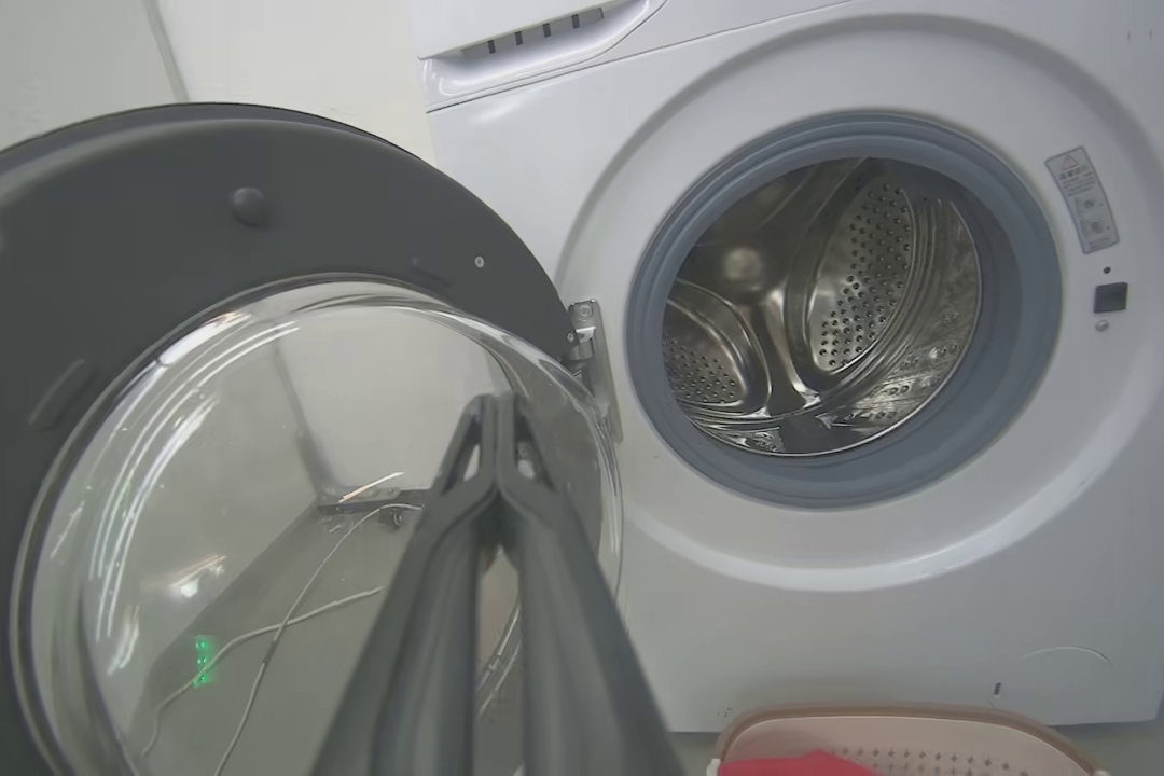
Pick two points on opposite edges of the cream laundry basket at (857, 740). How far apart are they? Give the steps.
True span: about 27.9 cm
Edges: (719, 740), (1067, 740)
Apparent span = 1067 - 719 = 348 px
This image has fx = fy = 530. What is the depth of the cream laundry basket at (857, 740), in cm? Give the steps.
Distance from the camera = focal length * true span / apparent span = 530 * 27.9 / 348 = 42.5 cm
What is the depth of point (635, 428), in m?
0.507
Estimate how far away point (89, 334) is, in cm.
19.9
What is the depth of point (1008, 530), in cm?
45.2
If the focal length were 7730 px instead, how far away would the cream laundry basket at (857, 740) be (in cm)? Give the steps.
Distance from the camera = focal length * true span / apparent span = 7730 * 27.9 / 348 = 619.7 cm
